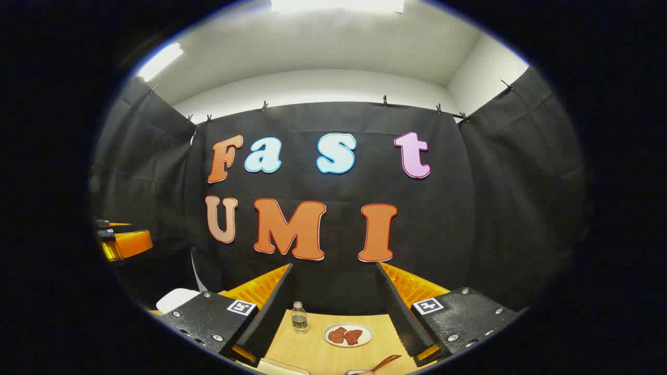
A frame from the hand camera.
Query: Give the depth of point column 475, row 154 relative to the camera.
A: 71.4 centimetres
B: 50.7 centimetres
C: 25.5 centimetres
D: 35.9 centimetres
Result: A: 71.4 centimetres
Query: What's the z-distance of point column 359, row 116 from the camera?
A: 287.7 centimetres
B: 542.6 centimetres
C: 152.5 centimetres
D: 80.9 centimetres
Result: D: 80.9 centimetres
Query: Would you say point column 388, row 179 is behind point column 319, row 96, depth-wise, from the camera's view?
A: Yes
B: No
Result: B: No
Query: Work out how far point column 456, row 212 is from the camera's viewpoint.
A: 38.2 centimetres
B: 22.2 centimetres
C: 113.8 centimetres
D: 66.0 centimetres
Result: D: 66.0 centimetres
Query: I need the actual distance from point column 445, row 283 to point column 388, row 179, not the on-screen one.
A: 139.3 centimetres
B: 33.7 centimetres
C: 68.5 centimetres
Result: C: 68.5 centimetres
Query: Tell me which of point column 208, row 244 and point column 445, row 283 is more distant from the lens.
A: point column 445, row 283
B: point column 208, row 244
Result: B: point column 208, row 244
